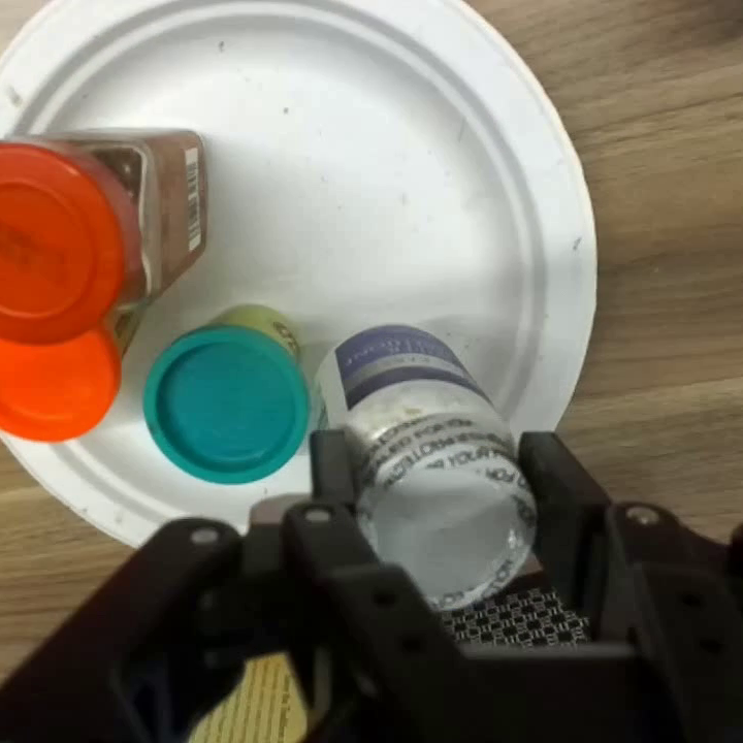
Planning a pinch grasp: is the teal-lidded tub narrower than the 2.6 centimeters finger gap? No
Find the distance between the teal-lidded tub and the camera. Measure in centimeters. 22.9
